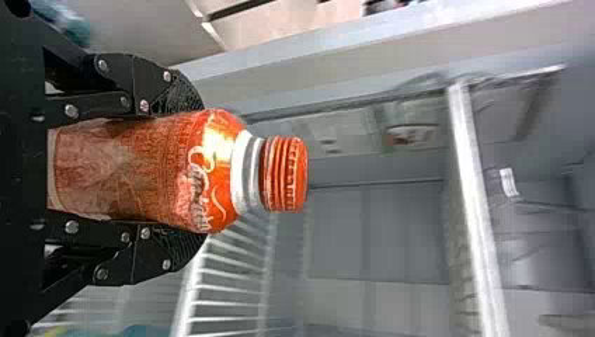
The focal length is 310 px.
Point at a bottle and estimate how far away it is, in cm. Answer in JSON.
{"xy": [178, 170], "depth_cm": 13.1}
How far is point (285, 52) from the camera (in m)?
0.339
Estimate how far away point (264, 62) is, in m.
0.347
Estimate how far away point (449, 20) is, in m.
0.277
